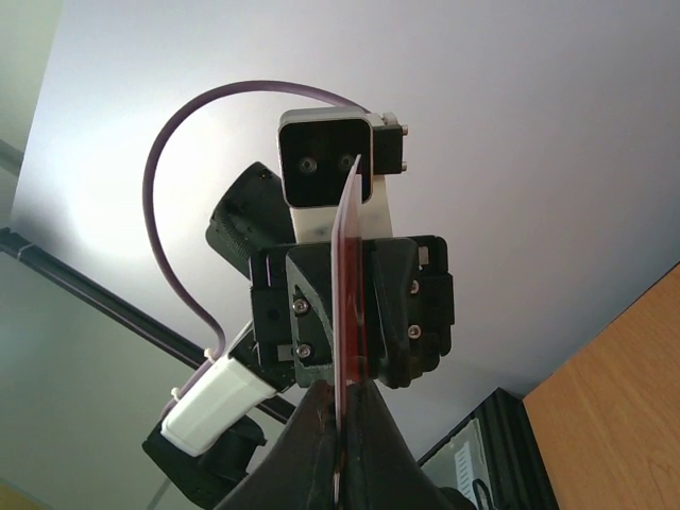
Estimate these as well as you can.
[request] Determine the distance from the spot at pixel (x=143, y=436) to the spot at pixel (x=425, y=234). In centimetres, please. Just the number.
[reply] 78.9
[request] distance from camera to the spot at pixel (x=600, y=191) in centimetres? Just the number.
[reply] 58.3
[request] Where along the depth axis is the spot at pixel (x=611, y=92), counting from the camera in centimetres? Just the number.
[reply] 53.7
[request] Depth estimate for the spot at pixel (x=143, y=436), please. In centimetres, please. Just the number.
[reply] 94.2
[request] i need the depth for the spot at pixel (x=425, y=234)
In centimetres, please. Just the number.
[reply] 65.9
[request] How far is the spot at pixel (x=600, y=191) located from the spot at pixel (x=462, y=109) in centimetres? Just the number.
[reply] 22.8
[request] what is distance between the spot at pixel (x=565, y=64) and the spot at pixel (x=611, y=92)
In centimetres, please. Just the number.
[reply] 7.1
